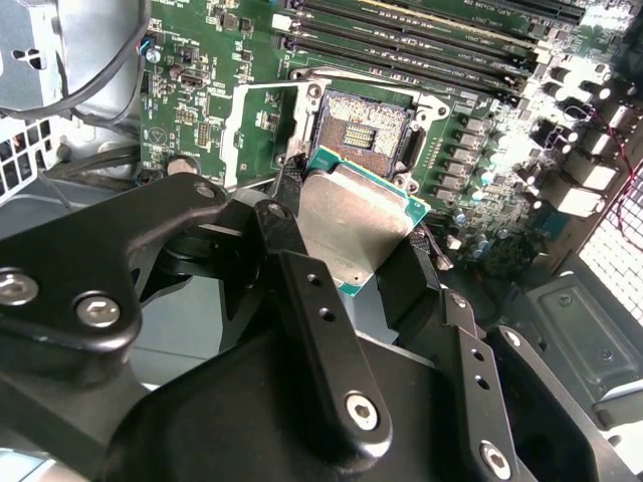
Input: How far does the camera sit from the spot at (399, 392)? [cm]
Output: 8.1 cm
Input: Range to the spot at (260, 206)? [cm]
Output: 11.6 cm
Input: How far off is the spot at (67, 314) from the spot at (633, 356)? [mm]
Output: 257 mm
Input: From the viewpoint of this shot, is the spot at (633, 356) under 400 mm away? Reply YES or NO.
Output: YES
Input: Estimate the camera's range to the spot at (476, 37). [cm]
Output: 22.8 cm
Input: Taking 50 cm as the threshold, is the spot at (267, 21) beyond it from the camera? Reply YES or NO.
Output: NO
